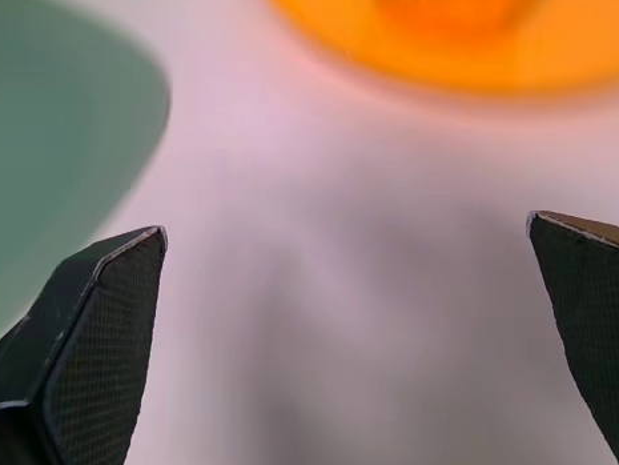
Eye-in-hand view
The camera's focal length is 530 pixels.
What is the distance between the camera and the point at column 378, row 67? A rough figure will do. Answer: 19 cm from the camera.
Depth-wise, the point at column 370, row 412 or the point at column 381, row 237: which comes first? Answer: Closer: the point at column 370, row 412
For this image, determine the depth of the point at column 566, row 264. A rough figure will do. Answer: Roughly 9 cm from the viewpoint.
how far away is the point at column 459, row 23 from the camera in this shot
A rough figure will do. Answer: It's about 19 cm away.
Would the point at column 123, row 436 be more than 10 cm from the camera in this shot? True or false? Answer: false
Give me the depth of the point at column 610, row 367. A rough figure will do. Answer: Close to 8 cm.
